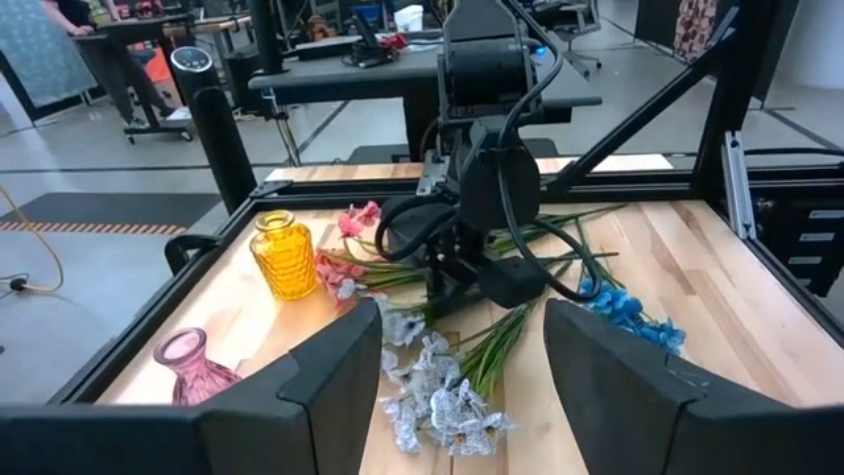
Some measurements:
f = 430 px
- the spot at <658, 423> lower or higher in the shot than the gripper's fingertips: lower
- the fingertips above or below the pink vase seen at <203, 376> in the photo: above
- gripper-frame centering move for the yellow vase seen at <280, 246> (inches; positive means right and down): (-7.1, +4.7)
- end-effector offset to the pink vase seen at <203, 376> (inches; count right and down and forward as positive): (-7.3, +6.3, +7.2)
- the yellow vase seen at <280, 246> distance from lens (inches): 19.6
